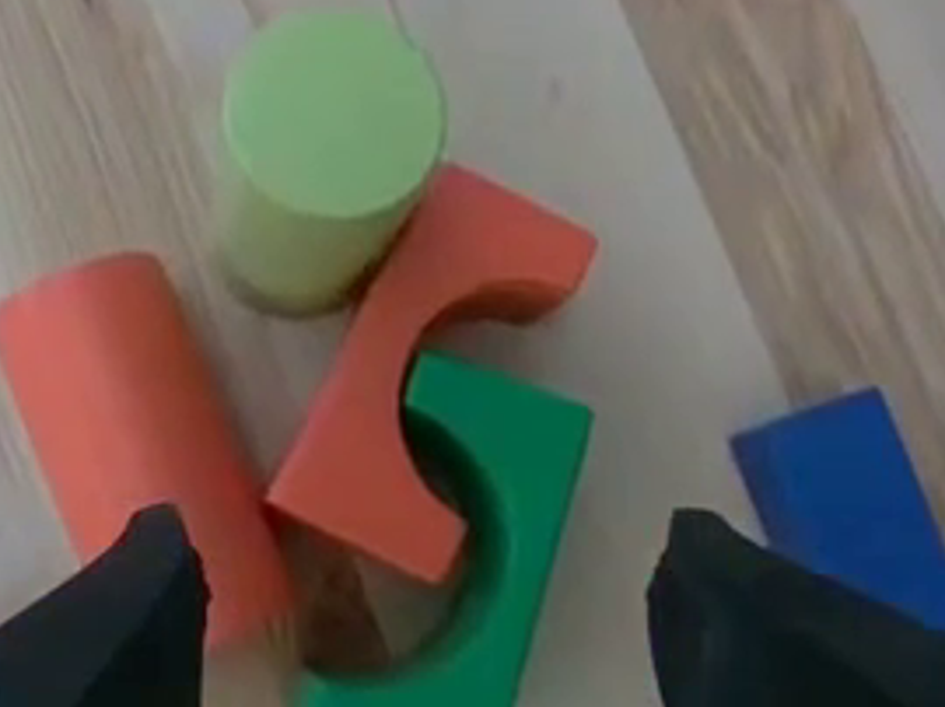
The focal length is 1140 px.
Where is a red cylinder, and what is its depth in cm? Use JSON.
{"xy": [120, 418], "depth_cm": 16.8}
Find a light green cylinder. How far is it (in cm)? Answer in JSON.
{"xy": [327, 134], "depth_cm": 14.7}
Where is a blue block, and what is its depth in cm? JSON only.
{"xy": [852, 505], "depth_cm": 19.4}
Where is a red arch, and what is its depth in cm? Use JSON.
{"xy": [365, 407], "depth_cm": 17.1}
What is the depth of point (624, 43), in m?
0.22
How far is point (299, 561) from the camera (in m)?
0.20
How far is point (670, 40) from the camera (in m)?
0.22
